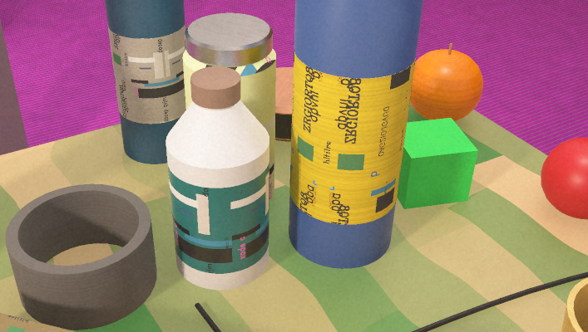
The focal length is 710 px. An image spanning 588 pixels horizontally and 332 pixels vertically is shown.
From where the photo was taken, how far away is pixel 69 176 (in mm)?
584

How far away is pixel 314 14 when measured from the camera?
40.7 centimetres

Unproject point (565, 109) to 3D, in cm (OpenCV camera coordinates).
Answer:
(90.9, -18.8, 240.3)

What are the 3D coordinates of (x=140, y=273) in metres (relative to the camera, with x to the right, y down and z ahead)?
(-0.098, 0.069, 0.454)

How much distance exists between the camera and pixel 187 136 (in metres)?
0.430

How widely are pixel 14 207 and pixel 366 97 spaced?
29.6 cm

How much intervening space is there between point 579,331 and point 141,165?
383mm

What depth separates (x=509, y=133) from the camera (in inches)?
25.93

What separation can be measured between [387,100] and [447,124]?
15.8 centimetres

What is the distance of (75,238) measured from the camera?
509 mm

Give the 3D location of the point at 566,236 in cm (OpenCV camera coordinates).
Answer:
(20.4, 5.3, 53.8)

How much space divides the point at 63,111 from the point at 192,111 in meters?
2.003

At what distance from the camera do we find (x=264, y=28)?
49.1 cm

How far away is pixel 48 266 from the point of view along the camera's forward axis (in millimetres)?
426

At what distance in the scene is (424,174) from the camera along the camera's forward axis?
1.789 feet

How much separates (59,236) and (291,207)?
6.48 inches

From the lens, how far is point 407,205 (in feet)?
1.833
